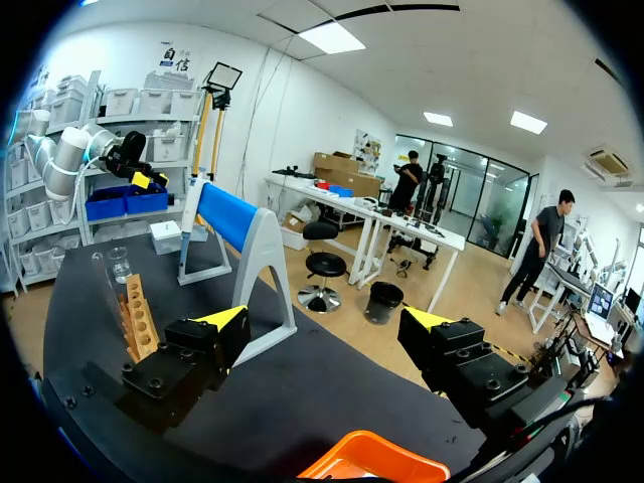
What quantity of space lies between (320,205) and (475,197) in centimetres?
400.0

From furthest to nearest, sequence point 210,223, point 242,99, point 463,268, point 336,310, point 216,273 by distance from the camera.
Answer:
point 463,268 > point 242,99 > point 336,310 > point 216,273 > point 210,223

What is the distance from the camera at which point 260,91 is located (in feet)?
7.32

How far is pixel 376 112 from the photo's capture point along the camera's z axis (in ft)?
14.19

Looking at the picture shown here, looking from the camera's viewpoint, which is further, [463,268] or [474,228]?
[474,228]

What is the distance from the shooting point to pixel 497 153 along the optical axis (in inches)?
144.18

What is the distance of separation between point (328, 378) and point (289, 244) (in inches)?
89.43

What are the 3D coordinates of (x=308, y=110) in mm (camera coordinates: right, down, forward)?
(-287, -1992, 2970)

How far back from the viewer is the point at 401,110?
12.879 ft

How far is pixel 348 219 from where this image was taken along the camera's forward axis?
3.57 m

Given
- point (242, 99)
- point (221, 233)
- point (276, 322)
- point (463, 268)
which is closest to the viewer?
point (221, 233)

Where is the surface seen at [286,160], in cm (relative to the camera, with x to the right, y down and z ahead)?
(-61.1, -113.4, 306.0)

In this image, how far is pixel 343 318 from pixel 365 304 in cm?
30.6

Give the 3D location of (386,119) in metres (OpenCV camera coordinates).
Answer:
(1.567, -2.998, 4.766)

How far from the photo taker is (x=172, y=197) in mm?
1593

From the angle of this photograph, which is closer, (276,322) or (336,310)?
(276,322)

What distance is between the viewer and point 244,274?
0.27 metres

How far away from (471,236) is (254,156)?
5.23 metres

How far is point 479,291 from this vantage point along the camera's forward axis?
2.27m

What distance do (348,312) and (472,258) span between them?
3.23 m

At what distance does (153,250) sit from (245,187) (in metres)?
2.31

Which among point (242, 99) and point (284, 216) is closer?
point (242, 99)

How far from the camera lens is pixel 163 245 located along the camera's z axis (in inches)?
21.49
